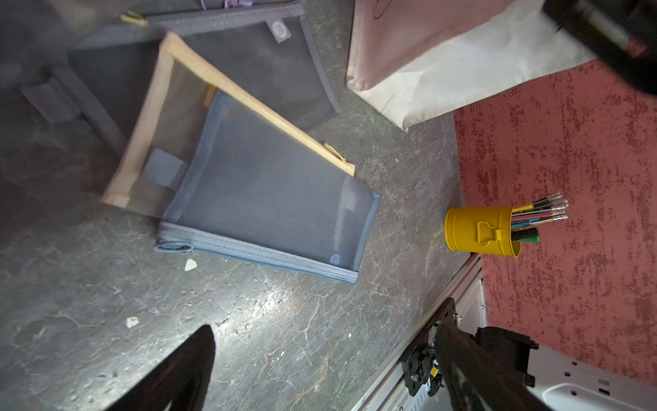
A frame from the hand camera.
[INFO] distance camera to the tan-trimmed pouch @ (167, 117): 17.1 cm
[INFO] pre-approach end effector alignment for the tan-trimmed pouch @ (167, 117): Left 11.8 cm; up 6.4 cm
